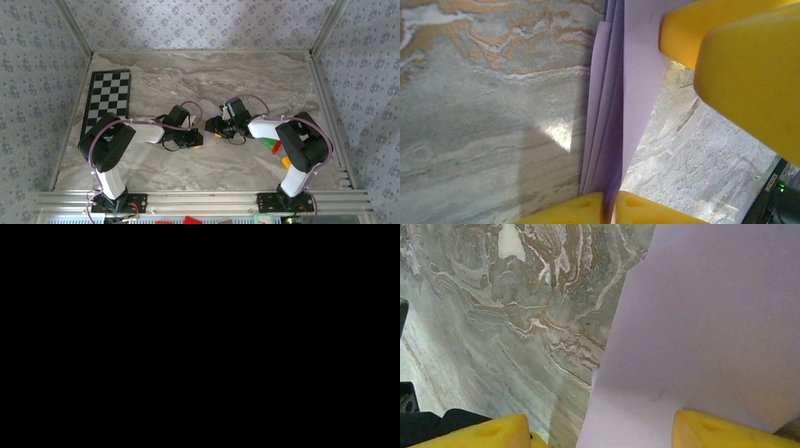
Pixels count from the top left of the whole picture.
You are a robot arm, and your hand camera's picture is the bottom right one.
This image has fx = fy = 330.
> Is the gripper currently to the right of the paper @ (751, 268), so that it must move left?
no
